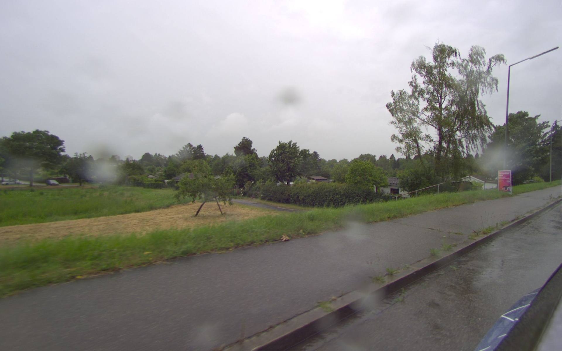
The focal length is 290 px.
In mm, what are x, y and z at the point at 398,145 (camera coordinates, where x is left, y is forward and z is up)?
(-13390, 32170, 2817)

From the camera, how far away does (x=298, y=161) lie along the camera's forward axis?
30975 millimetres

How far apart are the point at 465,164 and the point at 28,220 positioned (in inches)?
1492

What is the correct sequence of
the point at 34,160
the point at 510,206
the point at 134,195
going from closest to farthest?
the point at 510,206 < the point at 134,195 < the point at 34,160

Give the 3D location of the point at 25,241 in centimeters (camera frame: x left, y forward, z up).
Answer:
(1103, 1272, -291)

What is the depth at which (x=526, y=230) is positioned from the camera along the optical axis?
25.7 feet

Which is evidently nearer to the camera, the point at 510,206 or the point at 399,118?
the point at 510,206

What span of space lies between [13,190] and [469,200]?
244 feet

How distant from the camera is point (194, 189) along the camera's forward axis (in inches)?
721

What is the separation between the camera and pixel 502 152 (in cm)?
5091

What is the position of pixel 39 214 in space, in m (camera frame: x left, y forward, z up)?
(19.96, 24.42, -3.44)

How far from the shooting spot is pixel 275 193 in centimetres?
3087

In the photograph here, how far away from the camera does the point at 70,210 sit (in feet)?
86.3

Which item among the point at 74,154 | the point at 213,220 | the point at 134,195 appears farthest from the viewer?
the point at 74,154

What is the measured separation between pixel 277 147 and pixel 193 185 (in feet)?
53.2

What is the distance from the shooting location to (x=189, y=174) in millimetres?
19675

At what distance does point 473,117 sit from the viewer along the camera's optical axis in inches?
1033

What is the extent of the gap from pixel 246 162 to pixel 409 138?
25568 millimetres

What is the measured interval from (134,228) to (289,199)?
17.2 metres

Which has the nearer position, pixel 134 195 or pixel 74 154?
pixel 134 195

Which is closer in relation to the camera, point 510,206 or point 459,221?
point 459,221

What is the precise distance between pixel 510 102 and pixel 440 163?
9.99 meters

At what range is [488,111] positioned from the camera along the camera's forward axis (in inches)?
1041
